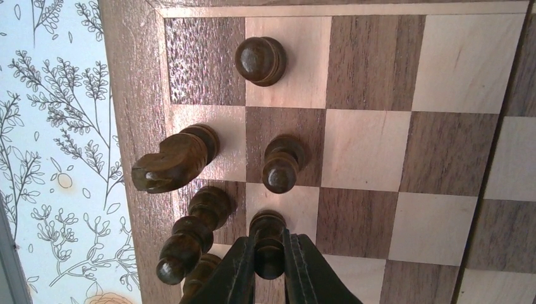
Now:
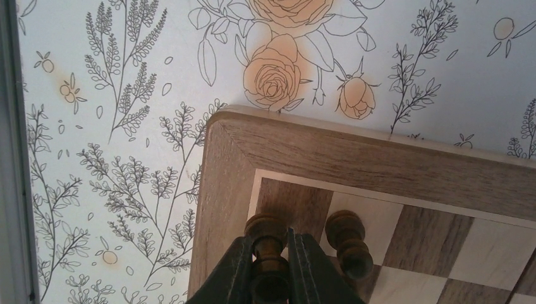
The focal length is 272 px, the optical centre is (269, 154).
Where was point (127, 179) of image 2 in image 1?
[61, 85]
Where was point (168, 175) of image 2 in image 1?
[98, 72]
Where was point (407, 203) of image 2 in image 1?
[335, 14]
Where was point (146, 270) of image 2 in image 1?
[101, 189]
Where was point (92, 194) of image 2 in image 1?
[33, 110]
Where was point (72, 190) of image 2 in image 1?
[13, 109]
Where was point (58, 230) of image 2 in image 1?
[11, 158]
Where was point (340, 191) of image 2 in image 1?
[252, 15]
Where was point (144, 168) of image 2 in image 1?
[74, 69]
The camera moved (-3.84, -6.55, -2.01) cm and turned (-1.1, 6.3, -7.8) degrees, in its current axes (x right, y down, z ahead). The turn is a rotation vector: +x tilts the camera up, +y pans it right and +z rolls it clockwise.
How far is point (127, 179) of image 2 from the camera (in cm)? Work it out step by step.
Same point in image 1: (61, 85)
Lens distortion: small
Without the rotation = (61, 85) rotated by (1.1, -6.3, 7.8) degrees = (21, 40)
Shift in y = 40 − 179 = -139 px
Pixels from centre = 40 − 154 = -114 px
Depth = (focal length × move down − pixels from centre × move ahead) / shift = (272 × (-6.55) − (-114) × (-2.01)) / (-139) = (-1781.6 − 229.14) / (-139) = -2010.74 / (-139) = 14.5 cm
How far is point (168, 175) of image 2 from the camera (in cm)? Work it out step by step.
Same point in image 1: (98, 72)
Lens distortion: small
Without the rotation = (98, 72) rotated by (1.1, -6.3, 7.8) degrees = (66, 33)
Shift in y = 33 − 175 = -142 px
Pixels from centre = 33 − 154 = -121 px
Depth = (focal length × move down − pixels from centre × move ahead) / shift = (272 × (-6.55) − (-121) × (-2.01)) / (-142) = (-1781.6 − 243.21) / (-142) = -2024.81 / (-142) = 14.3 cm
